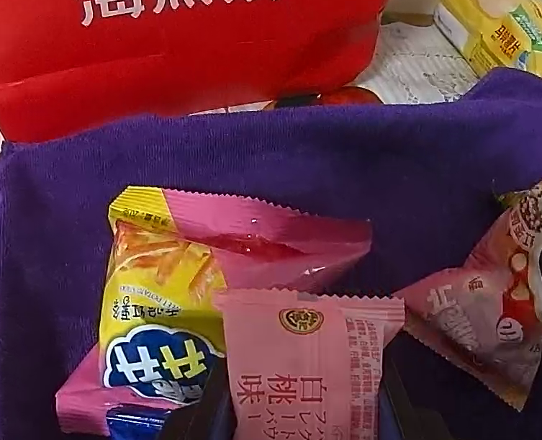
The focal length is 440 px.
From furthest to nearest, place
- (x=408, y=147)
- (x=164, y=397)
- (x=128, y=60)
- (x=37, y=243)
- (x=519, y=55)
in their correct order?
(x=519, y=55) → (x=408, y=147) → (x=128, y=60) → (x=37, y=243) → (x=164, y=397)

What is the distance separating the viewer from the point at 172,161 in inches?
7.80

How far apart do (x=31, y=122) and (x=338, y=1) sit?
174 mm

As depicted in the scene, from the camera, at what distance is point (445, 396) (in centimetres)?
16.5

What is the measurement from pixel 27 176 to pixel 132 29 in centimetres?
8.2

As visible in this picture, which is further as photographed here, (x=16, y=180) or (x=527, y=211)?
(x=16, y=180)

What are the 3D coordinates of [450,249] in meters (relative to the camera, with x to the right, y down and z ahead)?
(0.088, 0.014, 0.206)

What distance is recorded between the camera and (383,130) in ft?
0.704

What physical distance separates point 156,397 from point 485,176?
20.5cm

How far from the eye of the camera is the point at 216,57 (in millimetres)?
215

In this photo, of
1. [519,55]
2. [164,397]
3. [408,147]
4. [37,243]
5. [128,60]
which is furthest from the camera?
[519,55]

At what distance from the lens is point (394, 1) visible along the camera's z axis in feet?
1.103

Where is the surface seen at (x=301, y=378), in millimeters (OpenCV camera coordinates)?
(7, 40, 106)

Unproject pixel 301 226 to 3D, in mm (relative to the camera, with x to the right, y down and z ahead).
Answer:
(10, 2, 144)

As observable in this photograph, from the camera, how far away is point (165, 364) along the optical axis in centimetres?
11.7

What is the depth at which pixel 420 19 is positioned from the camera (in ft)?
1.122

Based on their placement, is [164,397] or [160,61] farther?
[160,61]

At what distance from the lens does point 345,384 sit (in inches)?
4.17

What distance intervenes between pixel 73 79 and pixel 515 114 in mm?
243

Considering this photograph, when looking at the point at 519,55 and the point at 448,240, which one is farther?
the point at 519,55

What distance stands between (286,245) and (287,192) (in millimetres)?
75

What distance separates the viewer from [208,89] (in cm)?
23.4

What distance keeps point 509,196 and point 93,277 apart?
0.211 m
